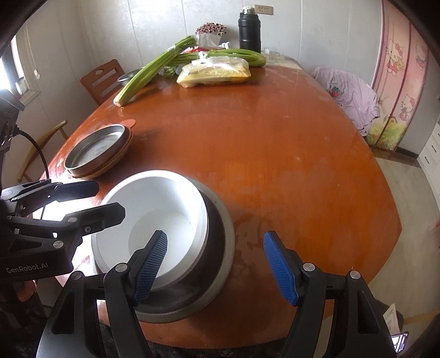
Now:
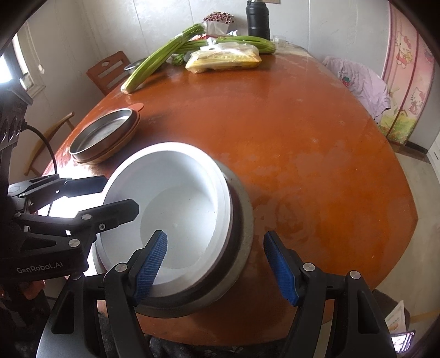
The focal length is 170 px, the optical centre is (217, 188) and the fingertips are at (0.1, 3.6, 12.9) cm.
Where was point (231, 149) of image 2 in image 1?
[218, 169]
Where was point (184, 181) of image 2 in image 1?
[169, 205]
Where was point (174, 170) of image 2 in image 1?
[160, 195]
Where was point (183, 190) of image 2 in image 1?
[167, 212]
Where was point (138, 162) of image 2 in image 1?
[129, 186]
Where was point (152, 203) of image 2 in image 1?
[140, 222]
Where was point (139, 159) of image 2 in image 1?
[129, 183]
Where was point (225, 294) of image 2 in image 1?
[212, 303]
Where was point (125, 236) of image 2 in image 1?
[117, 244]
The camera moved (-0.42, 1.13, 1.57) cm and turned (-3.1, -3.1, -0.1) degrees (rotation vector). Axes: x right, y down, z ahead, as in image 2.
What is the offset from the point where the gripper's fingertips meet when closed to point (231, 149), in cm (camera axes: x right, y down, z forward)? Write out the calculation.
Match in image 1: (218, 169)
Lens distortion: small
With the camera's turn undone = (218, 169) rotated by (3.1, 3.1, 0.1) degrees = (227, 160)
Disparity in y = 160 - 149 = 11 px
Pixels from centre = 160 - 188 = -28 px
Depth = (focal length * move down - pixels from centre * move ahead) / disparity = (170 * 1.13 - (-28) * 1.57) / 11 = (192.1 - (-43.96)) / 11 = 236.06 / 11 = 21.5 cm
Right of the camera = (x - centre x) * depth / focal length = (231 - 217) * 21.5 / 170 = 1.8 cm
Down from the camera = (y - centre y) * depth / focal length = (149 - 188) * 21.5 / 170 = -4.9 cm
Offset = (right, down, depth) - fingertips = (1.8, -4.9, 21.5) - (0.1, 3.6, 12.9) = (1.7, -8.5, 8.6) cm
Is that point where the fingertips would close? no
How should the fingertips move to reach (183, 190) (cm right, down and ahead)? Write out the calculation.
Match in image 1: (167, 212)
Lens distortion: too large to triangulate
Depth by eye: about 15.4 cm
Right of the camera = (x - centre x) * depth / focal length = (183 - 217) * 15.4 / 170 = -3.1 cm
Down from the camera = (y - centre y) * depth / focal length = (190 - 188) * 15.4 / 170 = 0.2 cm
Offset = (right, down, depth) - fingertips = (-3.1, 0.2, 15.4) - (0.1, 3.6, 12.9) = (-3.2, -3.4, 2.5) cm
Is that point where the fingertips would close? no
